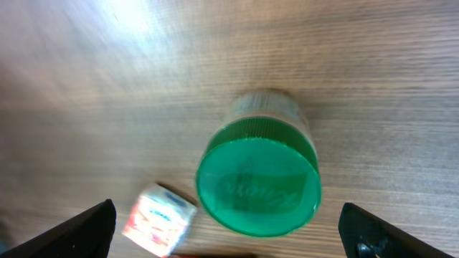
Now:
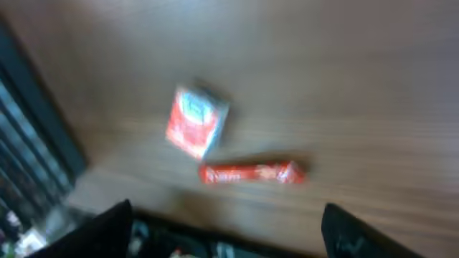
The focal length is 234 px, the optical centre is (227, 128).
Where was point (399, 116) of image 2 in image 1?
hidden
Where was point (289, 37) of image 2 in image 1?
hidden
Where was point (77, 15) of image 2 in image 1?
[18, 99]
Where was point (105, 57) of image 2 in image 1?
[52, 144]
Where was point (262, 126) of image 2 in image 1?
hidden
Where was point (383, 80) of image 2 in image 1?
[339, 198]
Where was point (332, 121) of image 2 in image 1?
hidden
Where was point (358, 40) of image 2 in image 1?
[320, 166]
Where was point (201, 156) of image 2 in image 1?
[166, 254]
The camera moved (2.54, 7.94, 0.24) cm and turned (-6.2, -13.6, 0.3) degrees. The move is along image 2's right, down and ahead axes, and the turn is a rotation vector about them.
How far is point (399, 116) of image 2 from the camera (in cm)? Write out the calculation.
In image 1: hidden, so can't triangulate
Depth ≈ 19.2 cm
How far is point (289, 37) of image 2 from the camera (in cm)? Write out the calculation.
In image 1: hidden, so can't triangulate
Depth ≈ 19.5 cm
